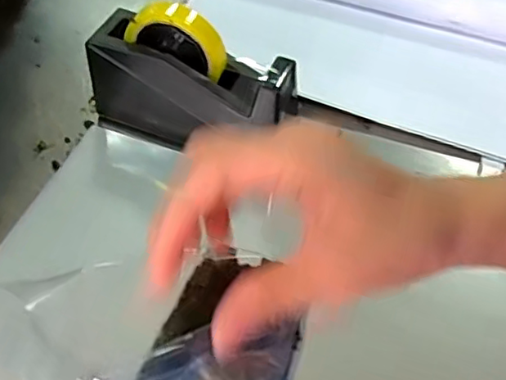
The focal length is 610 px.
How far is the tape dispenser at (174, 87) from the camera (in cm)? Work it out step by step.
Edges: (85, 50), (296, 113)
Physical size ~ 21.2 cm
Size in pixels = sqrt((296 - 85)**2 + (113 - 50)**2) = 220 px
Distance = focal length * physical size / size in pixels = 610 * 21.2 / 220 = 58.8 cm
